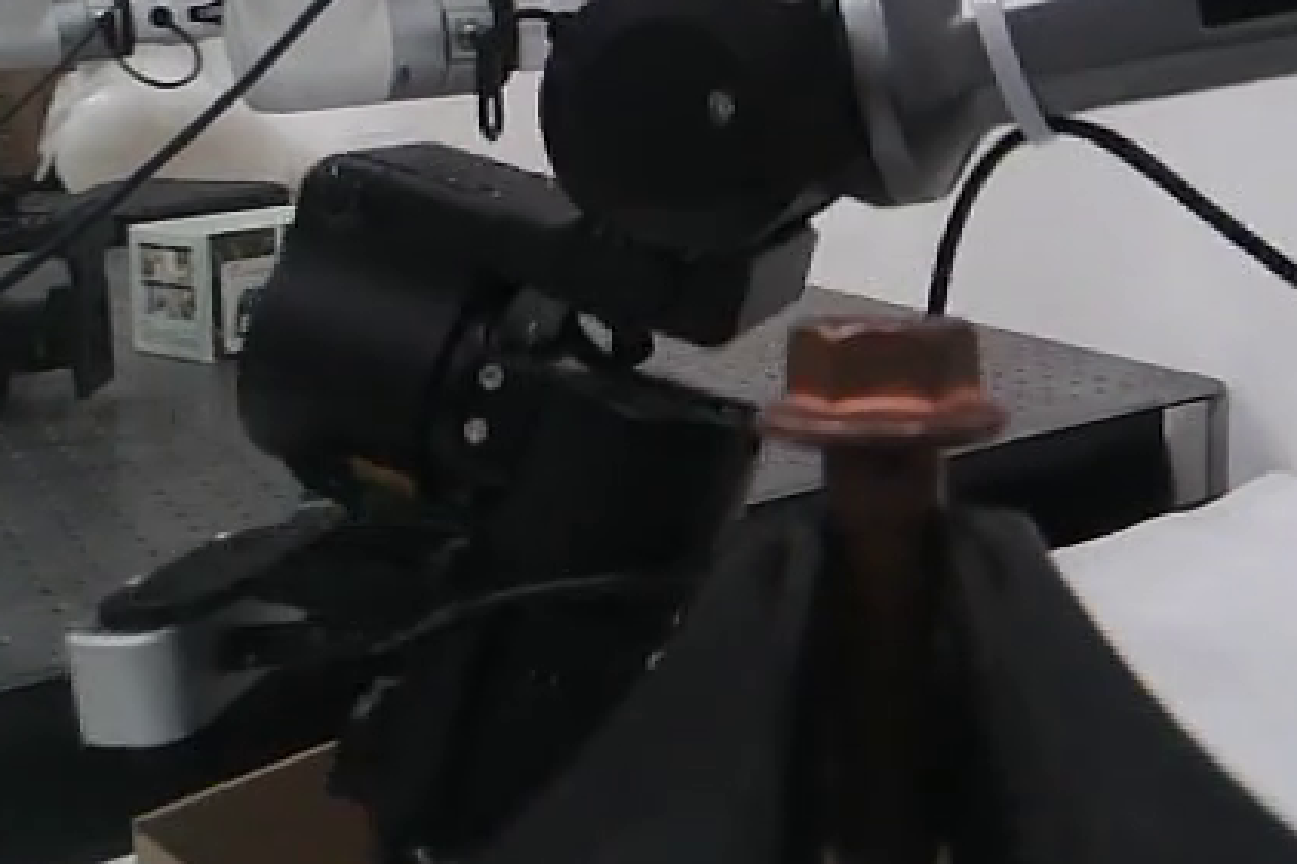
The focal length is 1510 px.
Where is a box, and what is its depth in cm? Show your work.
Position in the image: (204, 269)
Opposite edges: (212, 216), (212, 361)
Size in the image = 361 - 216 = 145 px
Physical size ≈ 10.4 cm
Depth = focal length × physical size / size in the image = 1510 × 10.4 / 145 = 108.3 cm
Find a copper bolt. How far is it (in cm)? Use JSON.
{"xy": [886, 392], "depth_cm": 11.1}
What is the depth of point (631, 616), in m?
0.33
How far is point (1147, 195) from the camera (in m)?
1.05
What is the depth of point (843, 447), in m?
0.11
